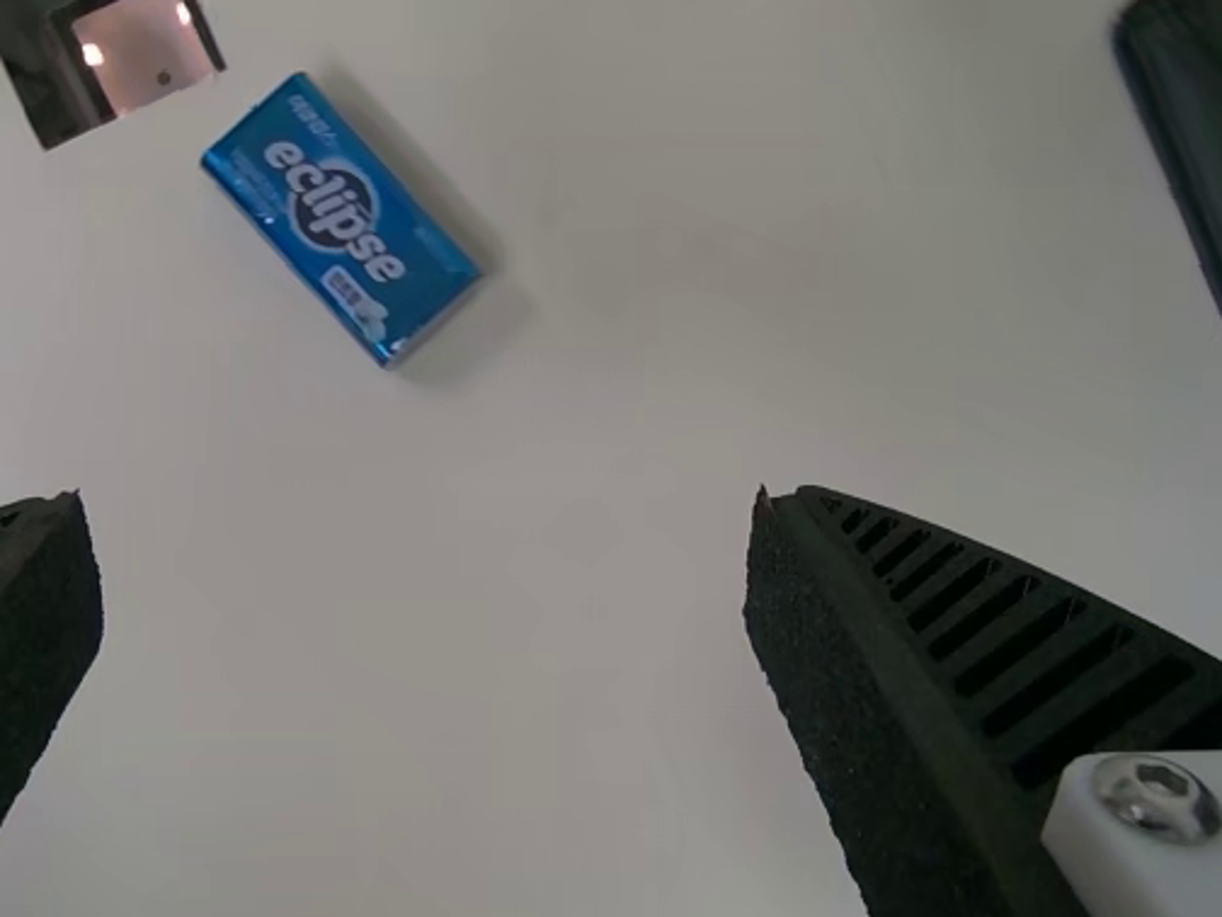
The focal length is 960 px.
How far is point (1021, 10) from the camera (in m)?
0.273
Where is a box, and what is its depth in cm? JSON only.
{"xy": [340, 221], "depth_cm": 25.5}
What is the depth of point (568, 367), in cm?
27.6
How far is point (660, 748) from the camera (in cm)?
28.6
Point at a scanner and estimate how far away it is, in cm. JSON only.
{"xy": [139, 44], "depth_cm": 26.6}
